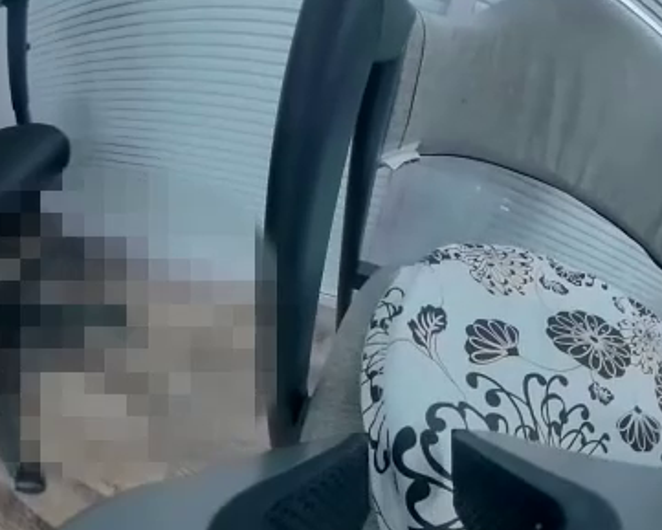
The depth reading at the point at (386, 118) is 17.2 cm.
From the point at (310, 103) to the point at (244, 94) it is 48.1 cm.
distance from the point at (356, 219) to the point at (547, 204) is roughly 44.0 cm
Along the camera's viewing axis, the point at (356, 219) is 22.8 cm out.
